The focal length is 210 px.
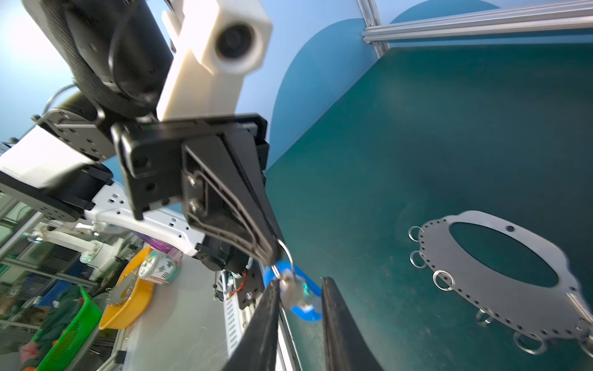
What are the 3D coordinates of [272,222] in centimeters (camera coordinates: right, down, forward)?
(-1.5, 2.9, 12.2)

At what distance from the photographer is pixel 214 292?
549mm

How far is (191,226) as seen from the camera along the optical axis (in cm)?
14.4

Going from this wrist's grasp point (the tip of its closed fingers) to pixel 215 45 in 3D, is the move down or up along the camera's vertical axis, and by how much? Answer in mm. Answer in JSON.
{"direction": "up", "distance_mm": 111}

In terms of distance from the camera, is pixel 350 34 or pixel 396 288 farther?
pixel 350 34

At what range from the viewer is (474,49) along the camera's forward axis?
51.3 cm

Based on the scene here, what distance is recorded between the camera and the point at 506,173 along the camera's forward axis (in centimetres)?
32.6

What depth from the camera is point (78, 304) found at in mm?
932

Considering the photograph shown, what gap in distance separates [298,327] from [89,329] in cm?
108.7

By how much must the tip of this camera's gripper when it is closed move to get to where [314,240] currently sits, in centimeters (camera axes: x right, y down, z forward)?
(3.7, 9.6, 36.8)

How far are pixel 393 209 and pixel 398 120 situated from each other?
0.235 m

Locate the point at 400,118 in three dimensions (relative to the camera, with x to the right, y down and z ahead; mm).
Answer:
(257, -120, 524)

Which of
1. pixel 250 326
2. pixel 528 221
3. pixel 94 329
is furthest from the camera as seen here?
pixel 94 329

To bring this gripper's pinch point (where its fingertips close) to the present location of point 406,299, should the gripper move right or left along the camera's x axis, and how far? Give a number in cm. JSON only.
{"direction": "right", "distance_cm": 16.1}

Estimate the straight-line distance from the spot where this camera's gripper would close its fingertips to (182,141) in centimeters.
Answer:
10.2

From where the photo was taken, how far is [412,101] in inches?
21.06

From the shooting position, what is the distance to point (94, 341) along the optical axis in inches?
34.87

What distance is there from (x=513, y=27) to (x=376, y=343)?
57.7cm

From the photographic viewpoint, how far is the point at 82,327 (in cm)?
87.2

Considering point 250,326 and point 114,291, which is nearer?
point 250,326

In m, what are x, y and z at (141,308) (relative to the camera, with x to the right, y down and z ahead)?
(-0.507, 0.420, 0.671)

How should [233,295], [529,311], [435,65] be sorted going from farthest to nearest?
[435,65] → [233,295] → [529,311]

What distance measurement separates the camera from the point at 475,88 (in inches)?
17.69

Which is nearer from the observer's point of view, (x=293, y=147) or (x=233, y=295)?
(x=233, y=295)

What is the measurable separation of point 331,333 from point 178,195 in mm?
128

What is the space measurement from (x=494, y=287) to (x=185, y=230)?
493 millimetres

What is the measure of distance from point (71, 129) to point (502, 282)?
509mm
